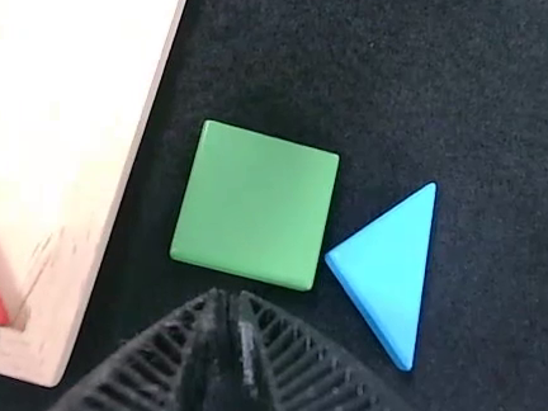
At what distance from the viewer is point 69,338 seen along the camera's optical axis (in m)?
0.136

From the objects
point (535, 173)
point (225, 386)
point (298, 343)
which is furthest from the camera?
point (535, 173)

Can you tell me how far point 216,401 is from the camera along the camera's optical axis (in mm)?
143

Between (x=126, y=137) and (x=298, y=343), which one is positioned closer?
(x=298, y=343)

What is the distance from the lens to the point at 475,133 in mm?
169

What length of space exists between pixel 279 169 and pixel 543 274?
8.2 cm

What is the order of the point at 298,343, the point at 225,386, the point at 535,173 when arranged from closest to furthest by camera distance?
the point at 298,343 < the point at 225,386 < the point at 535,173

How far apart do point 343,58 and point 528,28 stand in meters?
0.059

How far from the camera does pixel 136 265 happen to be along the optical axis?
14.7 cm

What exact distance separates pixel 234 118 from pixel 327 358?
0.253 ft

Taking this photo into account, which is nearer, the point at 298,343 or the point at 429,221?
the point at 298,343

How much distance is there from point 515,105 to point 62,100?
12.7cm

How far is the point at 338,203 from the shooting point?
0.159 m

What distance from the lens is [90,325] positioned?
14.3 cm

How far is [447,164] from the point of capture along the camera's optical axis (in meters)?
0.166

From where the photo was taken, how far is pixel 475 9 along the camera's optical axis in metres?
0.175

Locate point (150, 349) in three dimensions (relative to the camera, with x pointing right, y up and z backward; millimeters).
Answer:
(-23, -27, -106)

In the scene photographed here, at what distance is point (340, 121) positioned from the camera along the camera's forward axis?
162 millimetres

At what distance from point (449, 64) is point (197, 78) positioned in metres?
0.074

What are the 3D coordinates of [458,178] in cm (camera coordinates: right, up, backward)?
(5.2, 0.8, -16.6)

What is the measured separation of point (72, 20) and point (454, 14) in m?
0.109

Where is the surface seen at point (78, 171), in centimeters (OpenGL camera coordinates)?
(-5.0, 0.9, -14.5)
